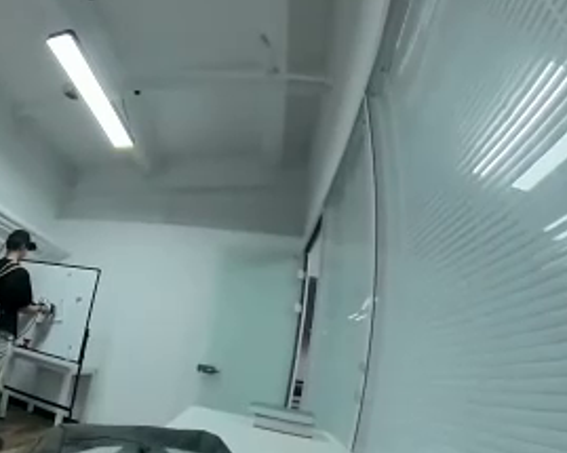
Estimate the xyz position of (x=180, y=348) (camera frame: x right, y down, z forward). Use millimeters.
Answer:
(-980, 1228, 2937)

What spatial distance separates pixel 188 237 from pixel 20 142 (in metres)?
2.248

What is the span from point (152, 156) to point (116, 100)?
1242mm

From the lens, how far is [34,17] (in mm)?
1903

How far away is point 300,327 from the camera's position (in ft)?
10.238

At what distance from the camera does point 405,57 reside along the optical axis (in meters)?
1.155

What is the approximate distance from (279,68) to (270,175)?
1.387 m

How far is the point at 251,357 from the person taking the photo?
9.751 feet

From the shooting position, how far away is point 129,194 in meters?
3.691

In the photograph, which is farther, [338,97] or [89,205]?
[89,205]

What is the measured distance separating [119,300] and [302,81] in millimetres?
2791

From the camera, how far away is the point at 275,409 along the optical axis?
1.147 m

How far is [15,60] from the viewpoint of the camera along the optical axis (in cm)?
217.5

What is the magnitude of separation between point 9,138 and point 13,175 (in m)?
0.430

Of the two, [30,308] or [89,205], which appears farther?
[89,205]

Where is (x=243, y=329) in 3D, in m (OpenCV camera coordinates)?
(-0.356, 1.012, 3.077)

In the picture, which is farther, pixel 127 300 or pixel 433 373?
pixel 127 300

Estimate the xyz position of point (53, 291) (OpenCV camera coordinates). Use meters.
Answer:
(-2.109, 0.567, 2.397)

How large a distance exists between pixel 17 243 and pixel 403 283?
8.664 feet

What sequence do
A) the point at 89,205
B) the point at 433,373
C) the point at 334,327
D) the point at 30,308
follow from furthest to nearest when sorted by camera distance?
the point at 89,205
the point at 30,308
the point at 334,327
the point at 433,373

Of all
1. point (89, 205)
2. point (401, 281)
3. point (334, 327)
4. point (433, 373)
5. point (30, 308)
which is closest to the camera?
point (433, 373)

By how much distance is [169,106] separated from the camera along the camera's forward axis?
3.129m

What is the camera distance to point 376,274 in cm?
126.9
